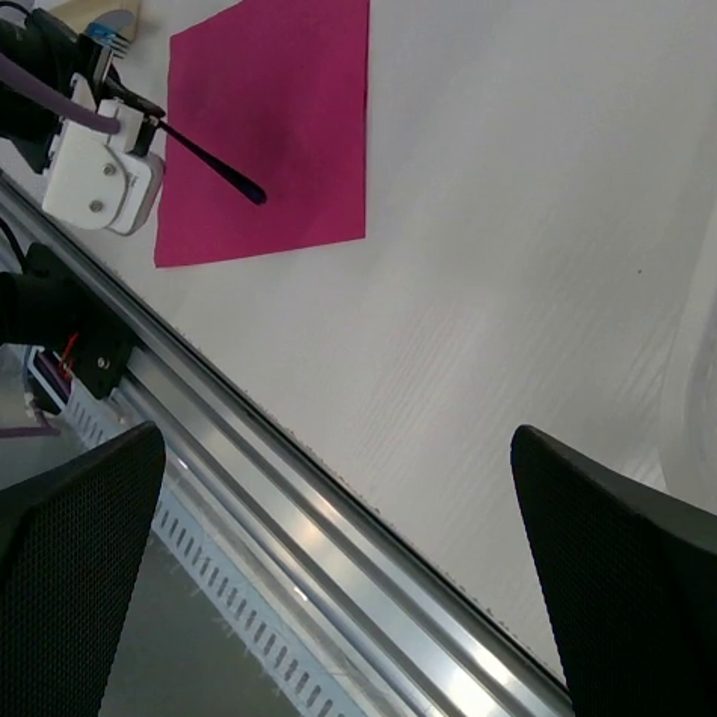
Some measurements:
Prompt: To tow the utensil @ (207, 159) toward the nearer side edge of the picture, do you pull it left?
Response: yes

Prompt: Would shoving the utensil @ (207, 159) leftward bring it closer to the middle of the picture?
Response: no

